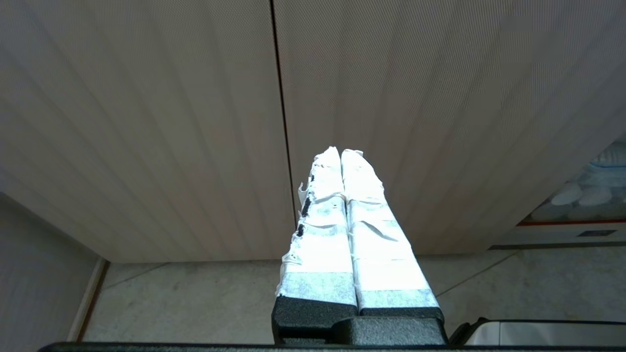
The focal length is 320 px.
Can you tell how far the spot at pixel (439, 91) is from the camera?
about 32 cm
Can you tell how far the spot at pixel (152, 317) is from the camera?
about 70 cm
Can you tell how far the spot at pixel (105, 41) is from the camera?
about 27 cm
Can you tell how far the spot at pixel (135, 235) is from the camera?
about 60 cm
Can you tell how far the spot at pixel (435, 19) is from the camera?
about 26 cm
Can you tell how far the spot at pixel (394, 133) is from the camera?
about 38 cm
